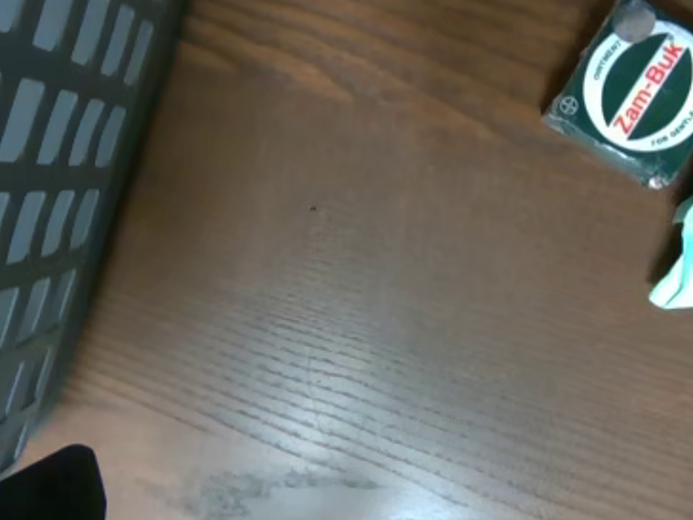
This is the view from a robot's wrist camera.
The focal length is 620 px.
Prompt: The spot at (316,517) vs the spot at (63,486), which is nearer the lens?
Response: The spot at (63,486) sits closer.

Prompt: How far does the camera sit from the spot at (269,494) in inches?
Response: 12.7 inches, roughly.

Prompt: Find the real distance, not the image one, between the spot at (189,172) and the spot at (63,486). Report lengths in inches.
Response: Roughly 9.4 inches in a straight line.

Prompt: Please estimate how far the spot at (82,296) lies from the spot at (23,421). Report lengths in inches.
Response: I get 2.4 inches.

